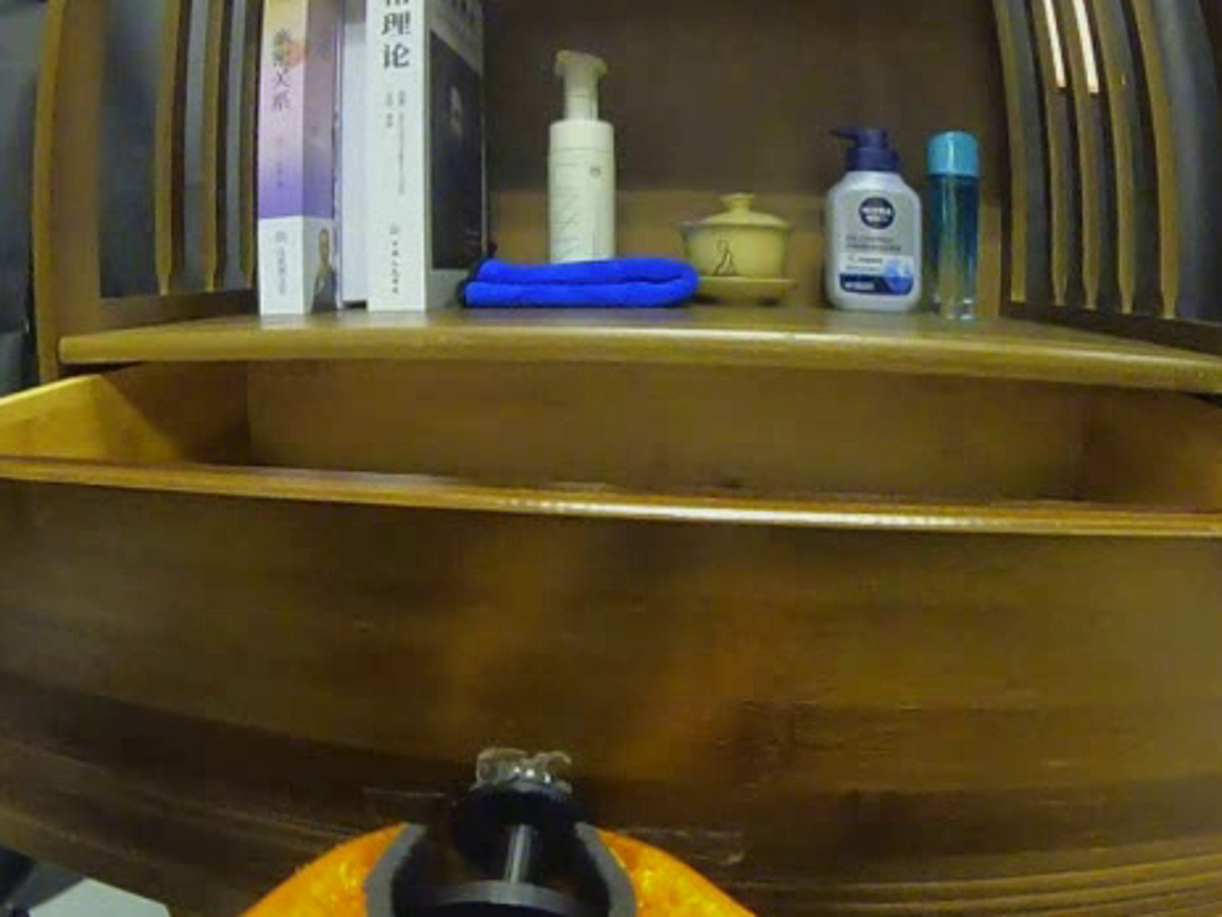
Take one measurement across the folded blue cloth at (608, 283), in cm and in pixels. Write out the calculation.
Real span ≈ 13.5 cm
Edges: (464, 283), (699, 283)
Span in pixels = 699 - 464 = 235 px
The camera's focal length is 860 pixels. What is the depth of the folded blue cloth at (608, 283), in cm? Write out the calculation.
Depth = focal length · real span / span in pixels = 860 · 13.5 / 235 = 49.4 cm
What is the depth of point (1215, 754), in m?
0.139
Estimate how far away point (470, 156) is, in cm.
53.4
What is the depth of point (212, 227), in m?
0.479
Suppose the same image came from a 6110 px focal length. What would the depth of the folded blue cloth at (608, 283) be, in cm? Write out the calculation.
Depth = focal length · real span / span in pixels = 6110 · 13.5 / 235 = 351.0 cm
